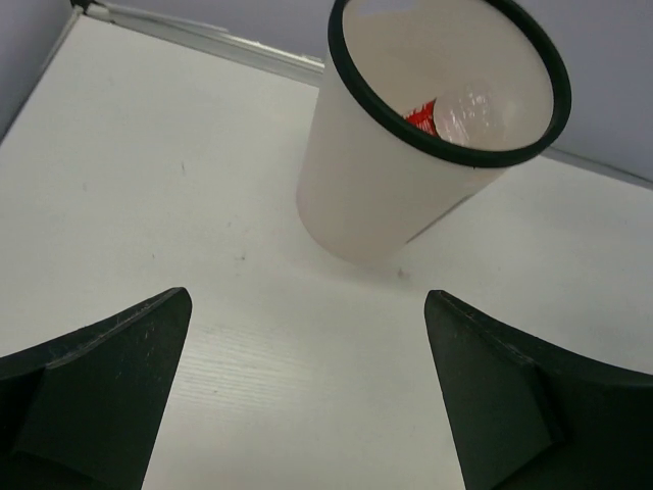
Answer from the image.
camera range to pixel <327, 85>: 29.2 cm
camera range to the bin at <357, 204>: 35.2 cm
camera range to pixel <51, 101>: 46.6 cm
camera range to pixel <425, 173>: 28.2 cm
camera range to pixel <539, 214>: 57.4 cm
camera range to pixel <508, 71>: 33.5 cm
